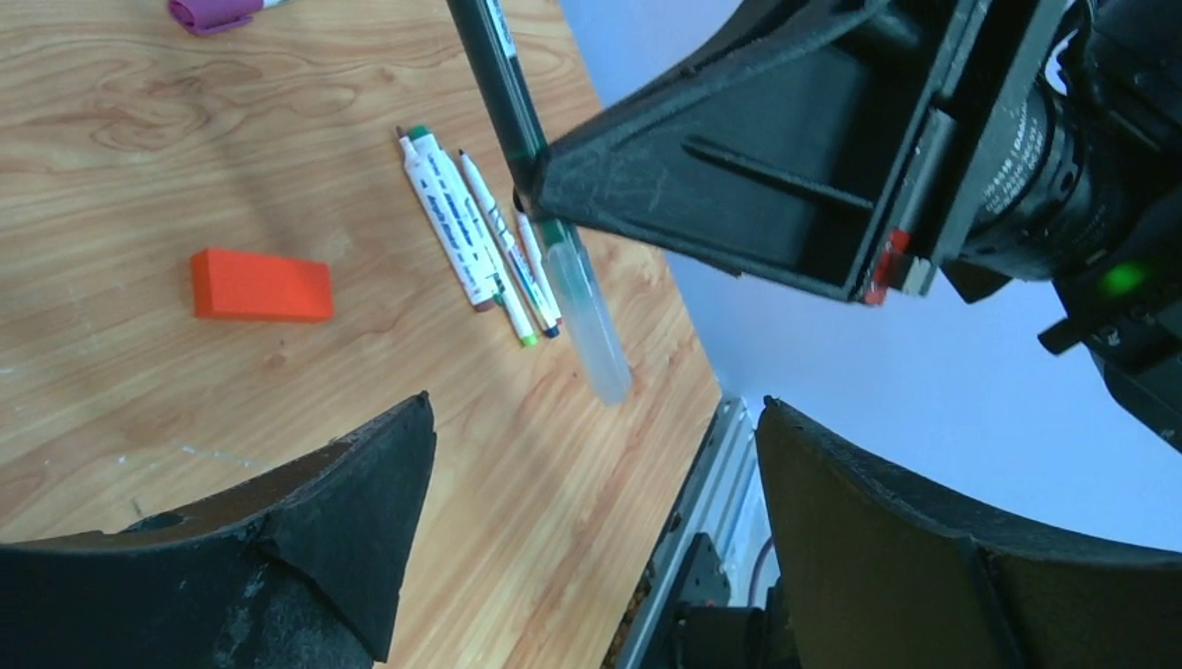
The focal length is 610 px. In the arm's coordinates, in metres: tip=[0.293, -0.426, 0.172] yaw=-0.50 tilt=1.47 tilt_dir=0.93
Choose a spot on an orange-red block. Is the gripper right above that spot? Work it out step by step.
Orange-red block: at (252, 286)
Going straight down, the gripper lands at: (260, 497)
Offset right in the picture ≈ -0.033 m
Offset up in the picture ≈ 0.072 m
Picture right, in the arm's axes = (cos(yaw), sin(yaw)) = (cos(-0.50), sin(-0.50)) = (0.878, -0.479)
Picture up, in the arm's axes = (-sin(yaw), cos(yaw)) = (0.479, 0.878)
Move = offset right · picture right + offset up · picture up = -0.033 · (0.878, -0.479) + 0.072 · (0.479, 0.878) = (0.006, 0.079) m
New position = tip + move = (0.293, -0.426) + (0.006, 0.079) = (0.299, -0.347) m
Distance to move = √(0.006² + 0.079²) = 0.079 m
Lined up (within 0.02 m)? 0.079 ≥ 0.02, so no
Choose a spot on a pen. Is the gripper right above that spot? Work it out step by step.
Pen: at (502, 233)
Going straight down, the gripper lands at: (260, 497)
Offset right in the picture ≈ 0.096 m
Offset up in the picture ≈ 0.185 m
Picture right, in the arm's axes = (cos(yaw), sin(yaw)) = (cos(-0.50), sin(-0.50)) = (0.878, -0.479)
Picture up, in the arm's axes = (-sin(yaw), cos(yaw)) = (0.479, 0.878)
Move = offset right · picture right + offset up · picture up = 0.096 · (0.878, -0.479) + 0.185 · (0.479, 0.878) = (0.173, 0.116) m
New position = tip + move = (0.293, -0.426) + (0.173, 0.116) = (0.466, -0.310) m
Distance to move = √(0.173² + 0.116²) = 0.208 m
Lined up (within 0.02 m)? 0.208 ≥ 0.02, so no
